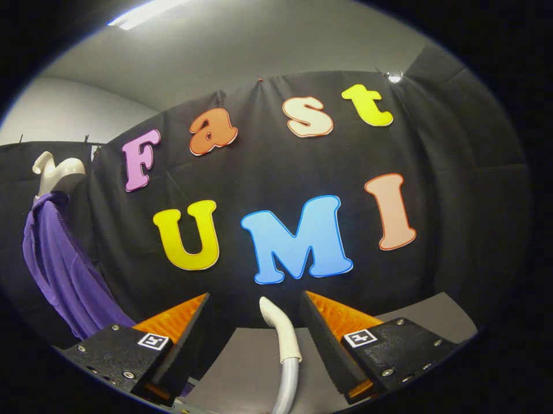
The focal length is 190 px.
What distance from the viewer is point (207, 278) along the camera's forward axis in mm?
659

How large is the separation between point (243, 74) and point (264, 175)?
246.2 cm

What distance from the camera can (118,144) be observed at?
0.758m

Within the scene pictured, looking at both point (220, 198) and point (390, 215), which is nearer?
point (390, 215)

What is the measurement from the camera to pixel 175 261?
0.680 m

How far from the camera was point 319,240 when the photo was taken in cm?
60.8

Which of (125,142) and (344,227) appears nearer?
(344,227)

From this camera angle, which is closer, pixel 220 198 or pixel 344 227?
pixel 344 227

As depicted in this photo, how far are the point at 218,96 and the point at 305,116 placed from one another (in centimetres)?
46.3

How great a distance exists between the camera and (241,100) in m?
0.723

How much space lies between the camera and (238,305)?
634 millimetres

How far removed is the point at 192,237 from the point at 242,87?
842 mm

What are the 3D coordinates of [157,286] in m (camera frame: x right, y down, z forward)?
(-0.529, 0.412, 0.658)

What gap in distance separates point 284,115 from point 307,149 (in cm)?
19.8

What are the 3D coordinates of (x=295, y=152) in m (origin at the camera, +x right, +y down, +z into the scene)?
(0.072, -0.223, 0.649)

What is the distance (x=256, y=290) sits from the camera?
63.4 centimetres

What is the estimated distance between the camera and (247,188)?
0.674 metres
